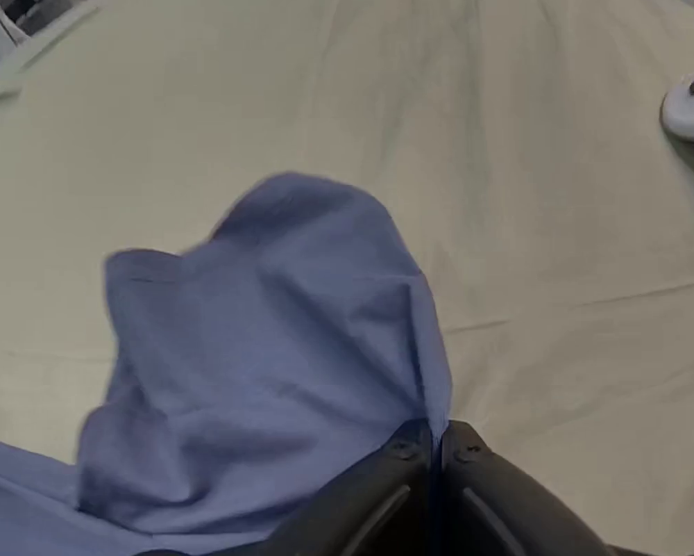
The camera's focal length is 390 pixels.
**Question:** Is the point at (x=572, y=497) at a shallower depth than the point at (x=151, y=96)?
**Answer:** Yes

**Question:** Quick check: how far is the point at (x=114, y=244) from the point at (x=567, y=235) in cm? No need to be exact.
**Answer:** 24 centimeters

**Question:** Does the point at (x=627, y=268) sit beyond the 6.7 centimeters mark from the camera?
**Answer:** Yes

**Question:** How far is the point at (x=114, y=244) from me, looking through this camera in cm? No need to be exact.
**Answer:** 21 centimeters

